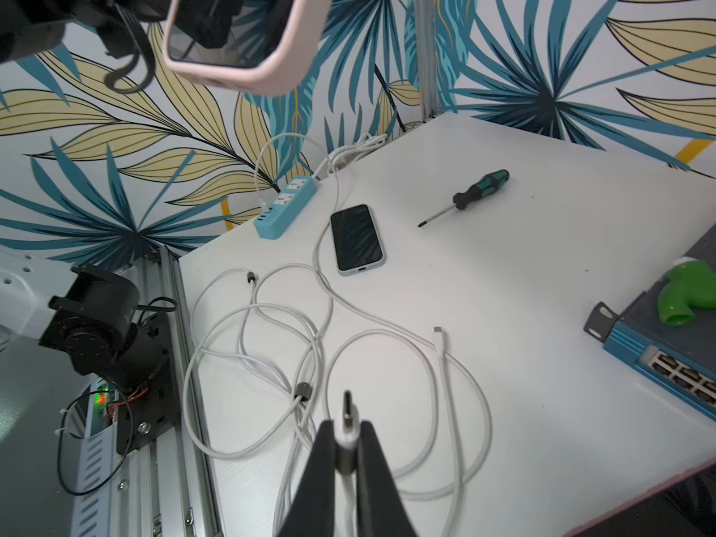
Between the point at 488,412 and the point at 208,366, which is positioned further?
the point at 208,366

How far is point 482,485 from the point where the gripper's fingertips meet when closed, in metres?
0.226

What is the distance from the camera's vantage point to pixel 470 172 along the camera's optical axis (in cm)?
56.3

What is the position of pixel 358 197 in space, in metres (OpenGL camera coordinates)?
(-0.001, 0.131, -0.592)

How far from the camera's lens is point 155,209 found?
59.4cm

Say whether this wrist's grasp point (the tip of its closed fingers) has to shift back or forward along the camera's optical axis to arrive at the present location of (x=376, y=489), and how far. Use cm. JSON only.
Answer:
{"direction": "back", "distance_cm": 2.8}

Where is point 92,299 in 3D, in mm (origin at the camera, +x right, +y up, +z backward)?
(-286, -31, -312)

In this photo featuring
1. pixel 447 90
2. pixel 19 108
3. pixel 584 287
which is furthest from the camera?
pixel 447 90

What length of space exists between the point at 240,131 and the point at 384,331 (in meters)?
0.493

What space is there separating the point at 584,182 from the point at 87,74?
0.789 metres

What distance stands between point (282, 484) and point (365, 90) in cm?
72.9

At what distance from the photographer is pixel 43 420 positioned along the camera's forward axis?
15.25 inches

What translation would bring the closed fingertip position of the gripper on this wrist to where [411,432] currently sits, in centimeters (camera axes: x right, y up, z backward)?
(5.4, -9.7, -19.9)

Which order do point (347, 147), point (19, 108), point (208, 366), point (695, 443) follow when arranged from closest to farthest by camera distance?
point (695, 443) < point (208, 366) < point (19, 108) < point (347, 147)

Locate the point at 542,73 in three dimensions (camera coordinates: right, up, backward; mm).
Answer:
(332, 329, -555)

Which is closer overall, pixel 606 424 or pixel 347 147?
pixel 606 424

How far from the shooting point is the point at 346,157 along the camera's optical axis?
696 millimetres

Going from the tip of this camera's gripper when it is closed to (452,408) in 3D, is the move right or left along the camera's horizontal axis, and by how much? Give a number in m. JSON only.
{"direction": "right", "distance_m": 0.095}

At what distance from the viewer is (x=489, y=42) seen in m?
0.609

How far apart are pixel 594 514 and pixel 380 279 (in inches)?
11.53

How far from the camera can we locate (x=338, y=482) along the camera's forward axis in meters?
0.279

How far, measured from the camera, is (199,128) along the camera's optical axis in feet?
1.855

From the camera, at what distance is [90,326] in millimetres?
302

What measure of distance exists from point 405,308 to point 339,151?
43.4 centimetres

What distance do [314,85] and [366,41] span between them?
0.488 ft

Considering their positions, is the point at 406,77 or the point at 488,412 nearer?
the point at 488,412

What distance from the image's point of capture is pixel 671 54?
0.416 metres
